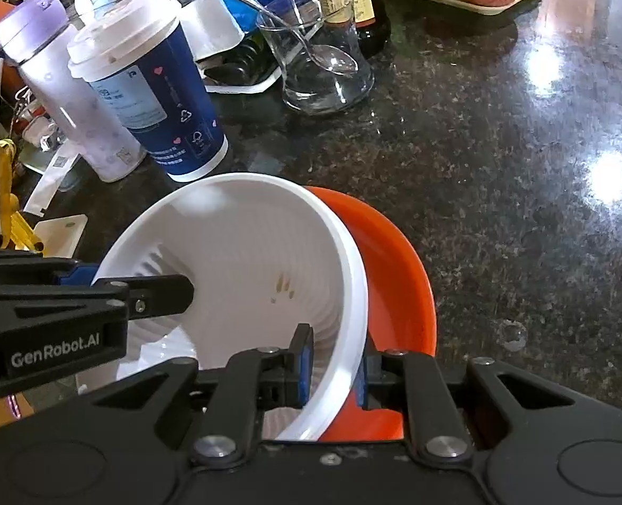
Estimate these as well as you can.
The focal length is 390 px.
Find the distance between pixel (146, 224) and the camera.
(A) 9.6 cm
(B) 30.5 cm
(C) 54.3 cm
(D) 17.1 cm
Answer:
(D) 17.1 cm
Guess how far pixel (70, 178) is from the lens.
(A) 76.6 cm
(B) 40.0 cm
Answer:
(B) 40.0 cm
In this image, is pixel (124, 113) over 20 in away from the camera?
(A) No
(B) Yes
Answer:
(A) No
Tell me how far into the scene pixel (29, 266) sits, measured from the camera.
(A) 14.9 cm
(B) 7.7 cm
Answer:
(A) 14.9 cm
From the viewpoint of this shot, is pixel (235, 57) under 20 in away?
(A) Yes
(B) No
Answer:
(A) Yes
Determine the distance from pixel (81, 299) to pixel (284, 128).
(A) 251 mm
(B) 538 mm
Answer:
(A) 251 mm
